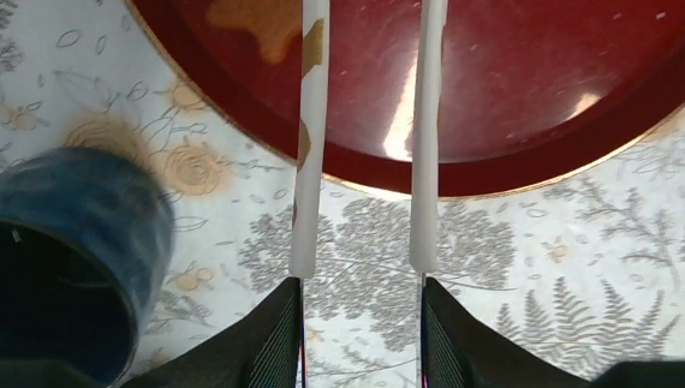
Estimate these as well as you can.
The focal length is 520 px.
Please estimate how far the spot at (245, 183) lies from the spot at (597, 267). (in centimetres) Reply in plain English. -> Measured point to point, the spot at (245, 183) and the spot at (597, 267) are 21.3 cm apart.
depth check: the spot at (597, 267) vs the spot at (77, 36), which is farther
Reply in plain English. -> Of the spot at (597, 267) and the spot at (77, 36), the camera is farther from the spot at (597, 267).
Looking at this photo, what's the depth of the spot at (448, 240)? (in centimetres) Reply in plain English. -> The distance from the camera to the spot at (448, 240) comes out to 28.9 cm.
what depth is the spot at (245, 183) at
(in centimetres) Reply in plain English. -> In camera coordinates, the spot at (245, 183) has a depth of 26.8 cm.
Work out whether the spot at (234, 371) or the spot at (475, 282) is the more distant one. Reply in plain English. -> Seen from the camera, of the spot at (234, 371) and the spot at (475, 282) the further one is the spot at (475, 282).
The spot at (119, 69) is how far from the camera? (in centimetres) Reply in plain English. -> Relative to the camera, the spot at (119, 69) sits at a depth of 24.2 cm.
